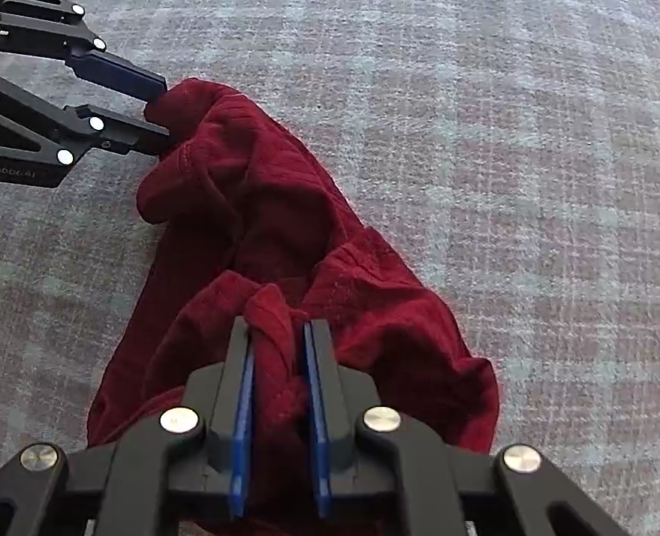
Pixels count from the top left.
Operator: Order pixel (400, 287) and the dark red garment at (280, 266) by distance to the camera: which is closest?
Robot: pixel (400, 287)
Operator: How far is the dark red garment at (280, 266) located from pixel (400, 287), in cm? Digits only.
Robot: 4.7
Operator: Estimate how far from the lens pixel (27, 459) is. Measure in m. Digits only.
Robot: 0.063
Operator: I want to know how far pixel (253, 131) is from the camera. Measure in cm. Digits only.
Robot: 18.6
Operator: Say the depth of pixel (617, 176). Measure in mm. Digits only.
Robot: 214
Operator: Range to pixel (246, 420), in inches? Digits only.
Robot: 3.3
